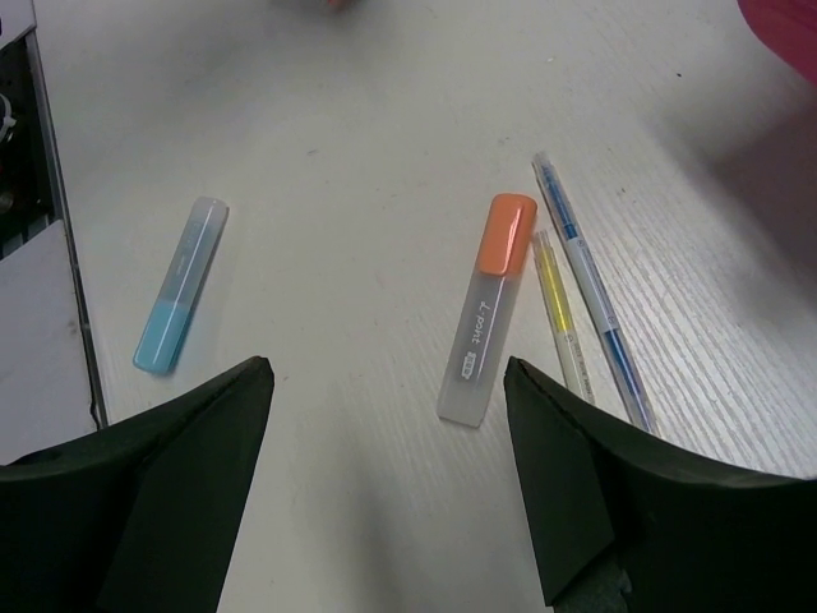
Q: What length does the orange marker @ (x=475, y=358) have? (in cm) No need to be exact.
A: 12 cm
Q: Give me the range from the camera to the orange marker @ (x=475, y=358). (in cm) No need to be exact.
A: 24 cm
